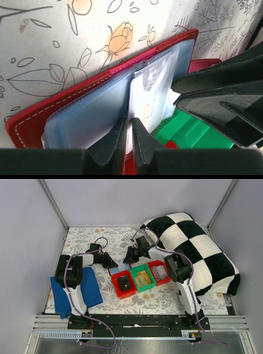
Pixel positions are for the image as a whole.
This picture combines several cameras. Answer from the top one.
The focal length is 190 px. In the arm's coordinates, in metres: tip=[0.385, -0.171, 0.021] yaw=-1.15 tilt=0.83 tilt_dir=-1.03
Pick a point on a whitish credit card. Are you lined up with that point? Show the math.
Whitish credit card: at (152, 90)
Going straight down, the gripper lands at: (129, 119)
Gap right in the image ≈ 0.025 m
Gap up in the image ≈ 0.014 m
Image right, in the arm's axes = (cos(yaw), sin(yaw)) = (cos(-1.15), sin(-1.15)) = (0.408, -0.913)
Image up, in the arm's axes = (-sin(yaw), cos(yaw)) = (0.913, 0.408)
Move = gap right · image right + gap up · image up = 0.025 · (0.408, -0.913) + 0.014 · (0.913, 0.408) = (0.023, -0.017) m
Target = tip + move = (0.385, -0.171) + (0.023, -0.017) = (0.408, -0.188) m
Distance to move = √(0.023² + (-0.017)²) = 0.029 m
Lined up (within 0.02 m)? 0.029 ≥ 0.02, so no
